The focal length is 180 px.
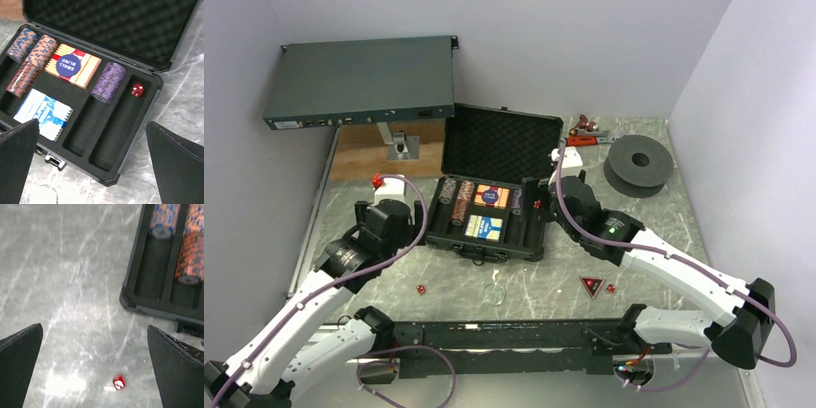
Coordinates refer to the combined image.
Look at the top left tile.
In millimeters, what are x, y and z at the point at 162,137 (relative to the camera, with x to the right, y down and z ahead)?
(36, 22, 113)

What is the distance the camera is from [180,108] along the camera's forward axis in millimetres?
362

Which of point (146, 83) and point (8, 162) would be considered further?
point (146, 83)

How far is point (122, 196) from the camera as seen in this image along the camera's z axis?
340mm

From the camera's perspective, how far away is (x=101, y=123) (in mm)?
316

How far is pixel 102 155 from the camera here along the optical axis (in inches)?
12.75

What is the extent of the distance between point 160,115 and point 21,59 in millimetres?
305

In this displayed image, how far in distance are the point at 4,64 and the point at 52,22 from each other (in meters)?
0.138

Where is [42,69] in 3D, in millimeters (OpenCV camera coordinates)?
(-119, -64, 363)

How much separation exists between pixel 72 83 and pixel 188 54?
9.77 inches

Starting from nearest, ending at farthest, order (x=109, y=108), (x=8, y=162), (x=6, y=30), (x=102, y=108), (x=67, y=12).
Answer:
(x=8, y=162) < (x=109, y=108) < (x=102, y=108) < (x=67, y=12) < (x=6, y=30)

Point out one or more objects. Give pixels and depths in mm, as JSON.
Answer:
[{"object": "red deck", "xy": [87, 73], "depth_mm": 340}, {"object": "lid", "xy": [106, 21], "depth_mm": 348}, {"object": "round button", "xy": [68, 63], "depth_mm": 347}, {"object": "blue deck", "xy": [42, 112], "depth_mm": 326}]

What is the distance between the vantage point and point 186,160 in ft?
0.268

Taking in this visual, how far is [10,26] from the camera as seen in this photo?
47.8 cm

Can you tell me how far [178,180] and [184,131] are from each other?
286 mm

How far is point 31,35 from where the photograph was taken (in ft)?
1.250

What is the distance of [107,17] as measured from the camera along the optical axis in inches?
13.57

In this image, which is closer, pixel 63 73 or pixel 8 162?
pixel 8 162
